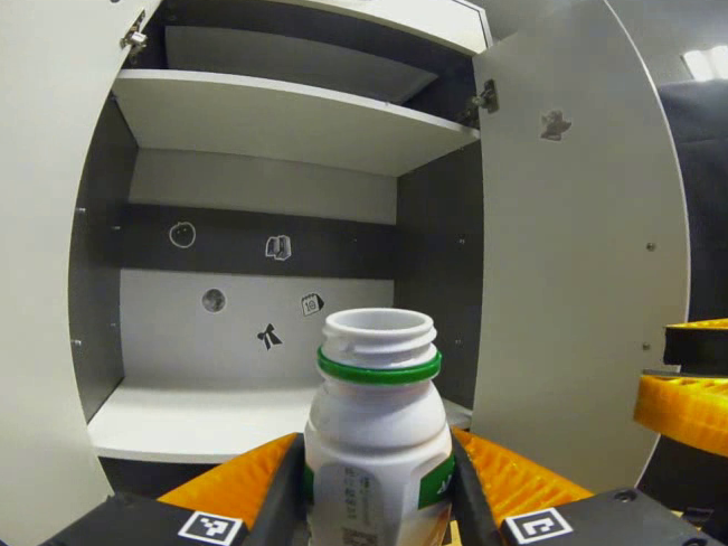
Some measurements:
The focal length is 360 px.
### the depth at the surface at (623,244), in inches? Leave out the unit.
10.0

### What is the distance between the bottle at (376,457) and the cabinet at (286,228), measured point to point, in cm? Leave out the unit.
54.6

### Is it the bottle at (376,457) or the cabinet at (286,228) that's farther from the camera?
cabinet

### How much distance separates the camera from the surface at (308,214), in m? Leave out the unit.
0.615

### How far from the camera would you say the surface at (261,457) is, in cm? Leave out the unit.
11.5

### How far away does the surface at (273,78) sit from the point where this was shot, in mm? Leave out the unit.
547

